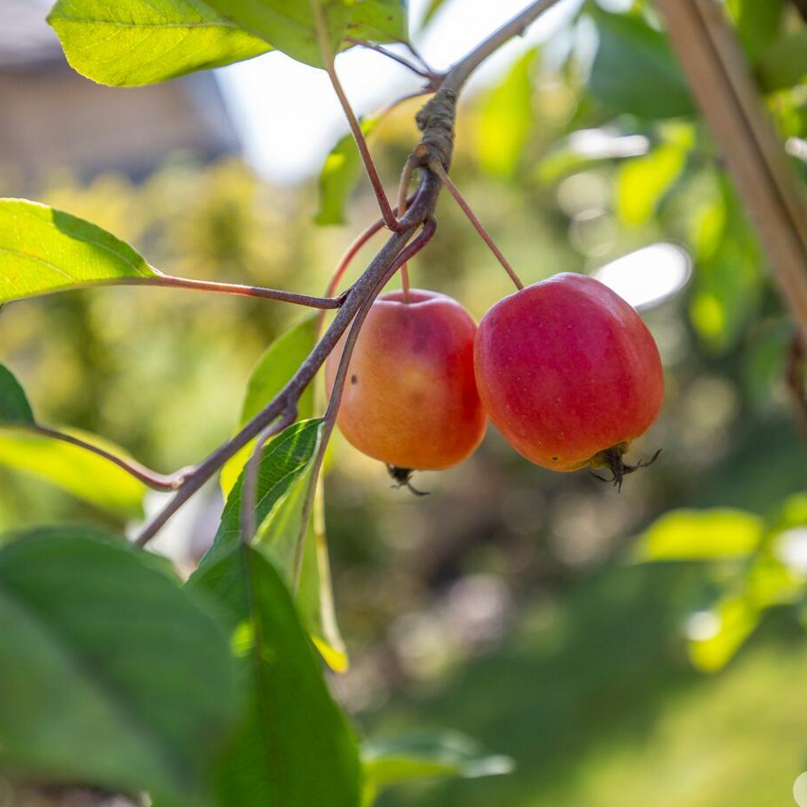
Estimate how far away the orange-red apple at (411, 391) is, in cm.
24.8
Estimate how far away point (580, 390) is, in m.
0.23
